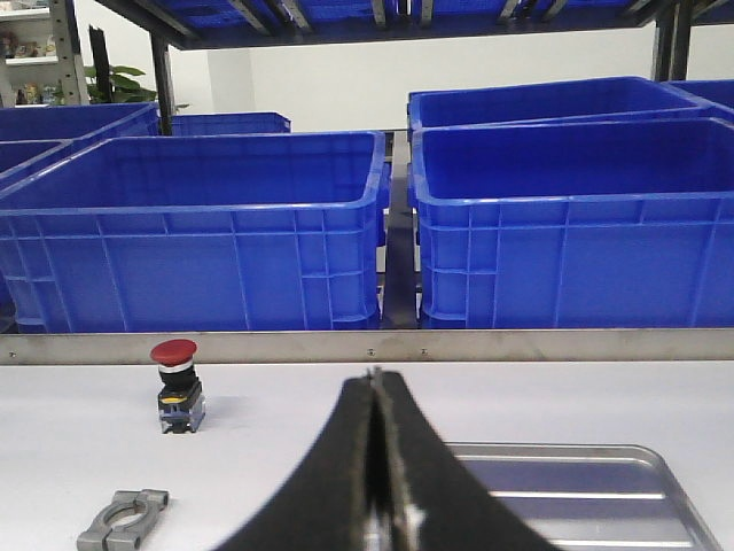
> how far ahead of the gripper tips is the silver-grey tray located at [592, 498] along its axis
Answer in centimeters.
Estimated 21.6 centimeters.
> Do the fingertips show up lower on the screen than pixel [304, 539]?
No.
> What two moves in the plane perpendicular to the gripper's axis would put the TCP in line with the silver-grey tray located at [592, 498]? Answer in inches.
You'd move 6.1 inches right and 8.7 inches down.
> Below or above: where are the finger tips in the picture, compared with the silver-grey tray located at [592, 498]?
The finger tips appear above the silver-grey tray located at [592, 498] in the picture.
